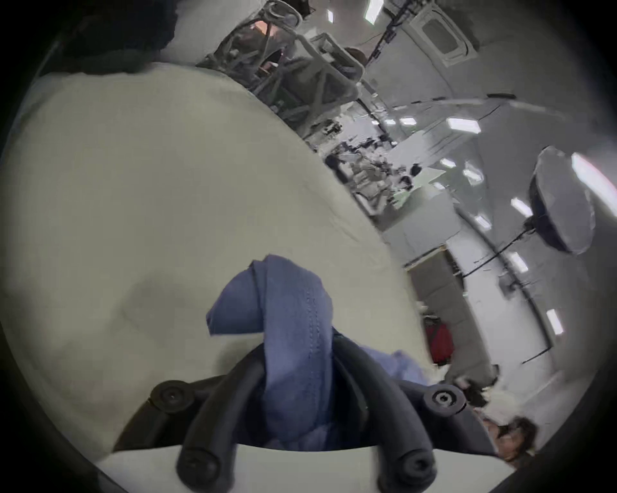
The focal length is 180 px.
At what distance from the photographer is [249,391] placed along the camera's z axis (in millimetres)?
52

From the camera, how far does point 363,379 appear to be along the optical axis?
2.26 inches

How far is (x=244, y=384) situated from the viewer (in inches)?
2.11
